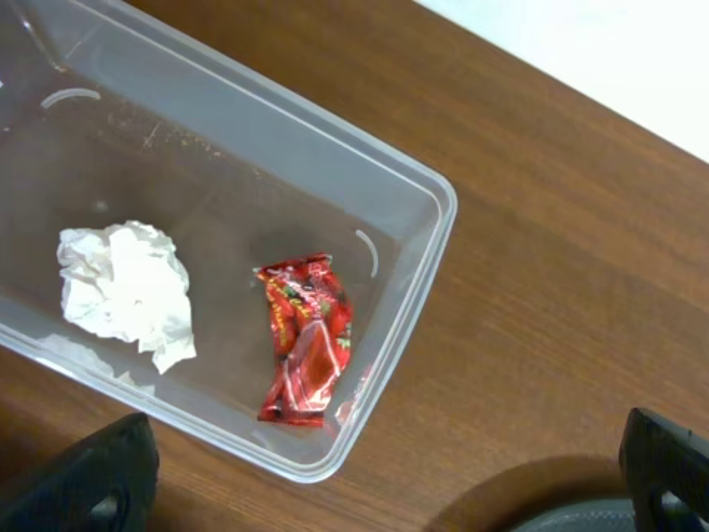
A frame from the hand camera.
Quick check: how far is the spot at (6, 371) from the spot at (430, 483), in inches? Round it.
11 in

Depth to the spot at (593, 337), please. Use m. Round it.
0.38 m

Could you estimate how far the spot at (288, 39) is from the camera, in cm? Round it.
41 cm

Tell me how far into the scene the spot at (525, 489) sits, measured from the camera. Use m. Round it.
0.34 m

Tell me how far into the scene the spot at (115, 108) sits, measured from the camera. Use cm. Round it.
37 cm

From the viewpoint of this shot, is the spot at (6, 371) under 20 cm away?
no

